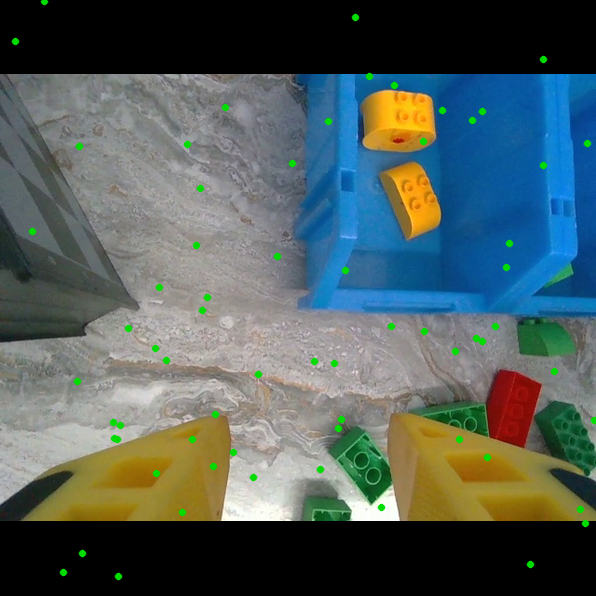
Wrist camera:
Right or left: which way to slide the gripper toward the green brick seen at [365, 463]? Right
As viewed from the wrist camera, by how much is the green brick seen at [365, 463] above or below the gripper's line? Down by 6.5 inches
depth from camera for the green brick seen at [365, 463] Approx. 11.1 inches
